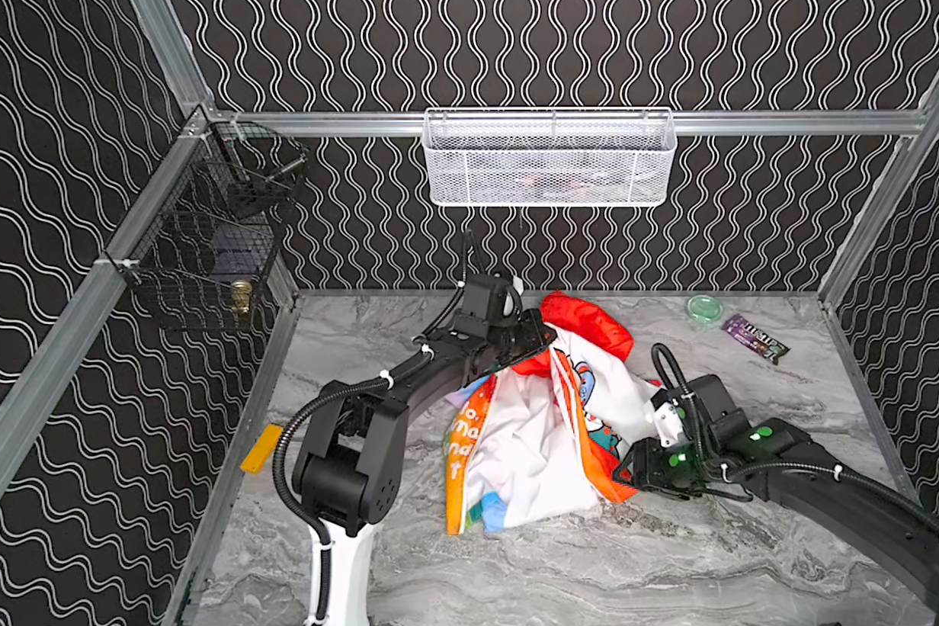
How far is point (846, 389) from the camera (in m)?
1.072
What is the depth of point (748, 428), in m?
0.667
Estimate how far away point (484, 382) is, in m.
1.046
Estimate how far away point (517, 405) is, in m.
0.983
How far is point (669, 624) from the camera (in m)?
0.816
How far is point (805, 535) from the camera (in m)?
0.894
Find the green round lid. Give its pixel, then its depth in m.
(707, 312), 1.180 m
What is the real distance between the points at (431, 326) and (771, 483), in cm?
48.0
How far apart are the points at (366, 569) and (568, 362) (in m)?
0.474
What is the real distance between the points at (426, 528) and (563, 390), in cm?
31.2
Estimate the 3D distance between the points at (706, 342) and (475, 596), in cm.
65.4
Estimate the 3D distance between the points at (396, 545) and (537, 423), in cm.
29.4
